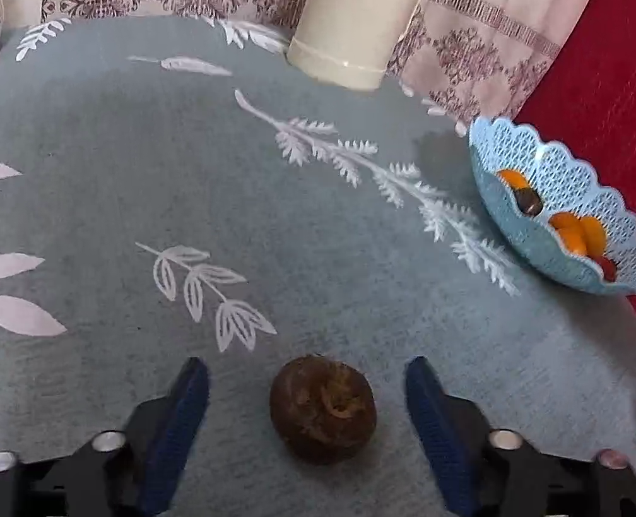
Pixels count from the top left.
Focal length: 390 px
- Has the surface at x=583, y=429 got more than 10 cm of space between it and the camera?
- yep
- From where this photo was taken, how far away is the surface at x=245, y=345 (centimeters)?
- 15.6 cm
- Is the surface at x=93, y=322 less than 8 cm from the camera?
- nope
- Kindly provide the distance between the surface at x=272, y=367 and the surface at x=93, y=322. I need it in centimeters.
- 7.7 cm
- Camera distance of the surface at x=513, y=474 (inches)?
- 2.4 in
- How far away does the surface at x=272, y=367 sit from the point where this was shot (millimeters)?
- 153 mm
